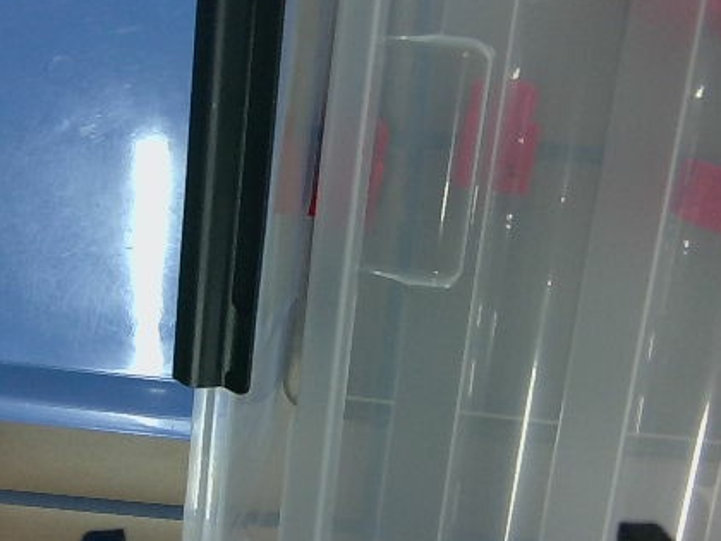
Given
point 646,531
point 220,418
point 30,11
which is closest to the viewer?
point 646,531

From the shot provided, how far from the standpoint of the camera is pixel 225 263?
26.9 cm

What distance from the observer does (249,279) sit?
0.887ft

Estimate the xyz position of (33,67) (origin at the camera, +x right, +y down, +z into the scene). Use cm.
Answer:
(-18.0, -11.1, 42.4)

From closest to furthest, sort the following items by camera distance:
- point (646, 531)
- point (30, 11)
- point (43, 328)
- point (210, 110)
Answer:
point (646, 531) < point (210, 110) < point (30, 11) < point (43, 328)

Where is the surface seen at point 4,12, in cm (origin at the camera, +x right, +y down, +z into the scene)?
(-19.3, -14.0, 41.7)

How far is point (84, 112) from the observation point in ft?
1.41

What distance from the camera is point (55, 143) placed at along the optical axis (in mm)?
433

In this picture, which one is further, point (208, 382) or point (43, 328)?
point (43, 328)

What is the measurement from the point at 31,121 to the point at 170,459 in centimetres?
21.4

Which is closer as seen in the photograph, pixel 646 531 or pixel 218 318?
pixel 646 531

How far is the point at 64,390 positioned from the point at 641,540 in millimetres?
382

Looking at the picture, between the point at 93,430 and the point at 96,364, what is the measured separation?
3.8 centimetres

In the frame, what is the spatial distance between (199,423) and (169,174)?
0.632 ft

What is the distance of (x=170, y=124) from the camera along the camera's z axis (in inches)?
17.03

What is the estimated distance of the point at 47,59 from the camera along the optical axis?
1.387 feet

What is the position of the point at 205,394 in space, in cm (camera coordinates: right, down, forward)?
(-5.5, 4.4, 28.1)

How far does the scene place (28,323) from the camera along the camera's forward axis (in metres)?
0.45

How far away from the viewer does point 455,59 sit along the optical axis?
1.419 ft

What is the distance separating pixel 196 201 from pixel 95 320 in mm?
220

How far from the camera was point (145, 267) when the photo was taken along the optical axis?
0.45 meters

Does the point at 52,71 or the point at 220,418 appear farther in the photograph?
the point at 52,71

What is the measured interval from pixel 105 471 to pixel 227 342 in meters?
0.25
